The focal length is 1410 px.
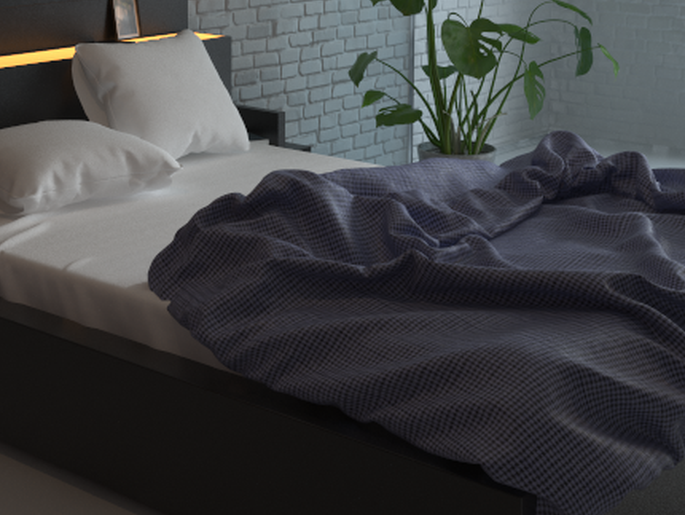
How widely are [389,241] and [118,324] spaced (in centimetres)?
63

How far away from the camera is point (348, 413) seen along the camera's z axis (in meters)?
2.75

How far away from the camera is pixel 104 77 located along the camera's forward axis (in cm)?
424

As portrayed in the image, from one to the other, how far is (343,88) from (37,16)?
5.90 feet

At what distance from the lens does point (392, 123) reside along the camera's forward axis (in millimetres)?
5379

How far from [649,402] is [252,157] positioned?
2.14m

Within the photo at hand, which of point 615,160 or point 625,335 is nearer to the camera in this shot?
point 625,335

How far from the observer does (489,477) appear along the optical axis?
255 centimetres

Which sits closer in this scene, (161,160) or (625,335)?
(625,335)

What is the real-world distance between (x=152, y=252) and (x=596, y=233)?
105cm

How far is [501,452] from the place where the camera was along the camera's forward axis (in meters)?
2.48

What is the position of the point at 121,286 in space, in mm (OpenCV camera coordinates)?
(-497, 65, 3193)

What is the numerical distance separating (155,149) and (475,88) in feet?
8.09

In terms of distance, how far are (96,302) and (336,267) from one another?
61 centimetres

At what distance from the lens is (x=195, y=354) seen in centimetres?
306

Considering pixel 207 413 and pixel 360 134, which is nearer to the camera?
pixel 207 413

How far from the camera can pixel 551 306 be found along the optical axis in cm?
287

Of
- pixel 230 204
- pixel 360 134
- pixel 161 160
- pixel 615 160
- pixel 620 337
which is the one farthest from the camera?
pixel 360 134

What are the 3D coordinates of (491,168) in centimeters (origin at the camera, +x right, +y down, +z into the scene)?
(40, -24, 387)

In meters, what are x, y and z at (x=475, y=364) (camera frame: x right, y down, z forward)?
(0.24, 0.19, 2.62)

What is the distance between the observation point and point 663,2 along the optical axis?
18.1ft

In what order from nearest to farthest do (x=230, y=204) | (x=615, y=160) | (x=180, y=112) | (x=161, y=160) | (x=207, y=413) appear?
(x=207, y=413), (x=230, y=204), (x=615, y=160), (x=161, y=160), (x=180, y=112)

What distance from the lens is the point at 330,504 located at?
2.76m
